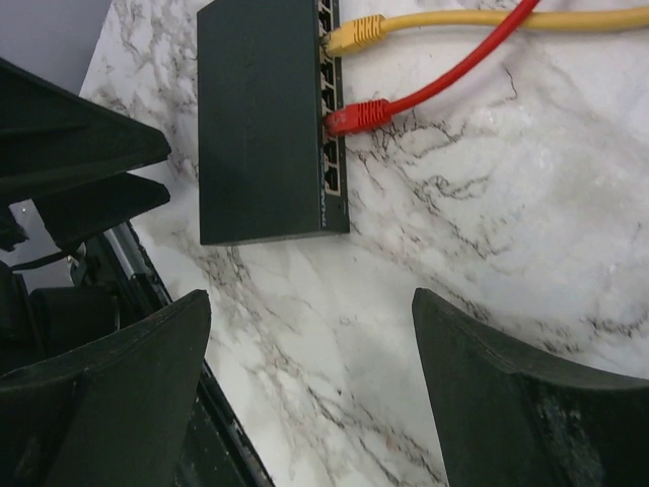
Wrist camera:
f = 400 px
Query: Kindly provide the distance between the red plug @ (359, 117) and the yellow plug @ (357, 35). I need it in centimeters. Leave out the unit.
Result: 4.2
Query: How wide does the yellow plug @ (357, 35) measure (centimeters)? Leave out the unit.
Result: 1.4
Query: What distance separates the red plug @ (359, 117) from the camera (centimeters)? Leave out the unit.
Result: 19.6
